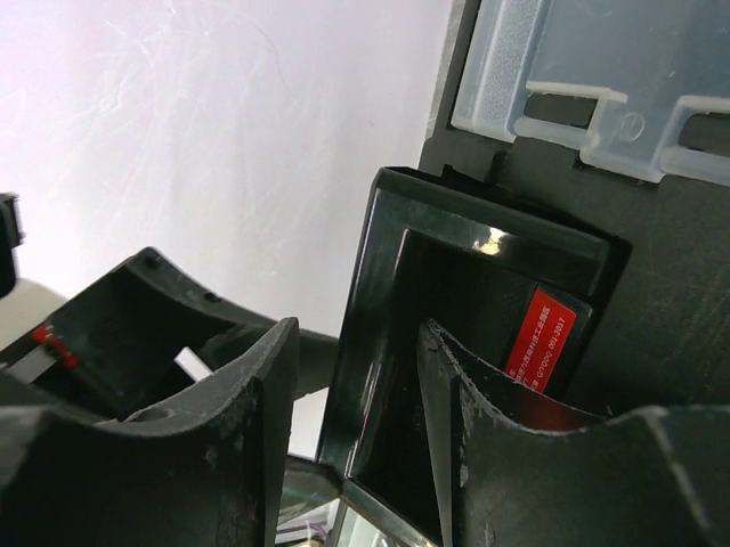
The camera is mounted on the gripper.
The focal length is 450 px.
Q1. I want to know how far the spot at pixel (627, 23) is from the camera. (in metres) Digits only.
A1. 0.094

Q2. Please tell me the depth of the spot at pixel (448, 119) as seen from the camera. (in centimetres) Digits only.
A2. 15.1

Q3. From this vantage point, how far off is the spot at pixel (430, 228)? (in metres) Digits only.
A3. 0.124

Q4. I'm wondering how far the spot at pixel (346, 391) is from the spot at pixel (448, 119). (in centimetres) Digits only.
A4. 9.9

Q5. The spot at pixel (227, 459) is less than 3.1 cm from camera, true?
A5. nope

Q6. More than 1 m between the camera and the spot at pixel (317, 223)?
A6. nope

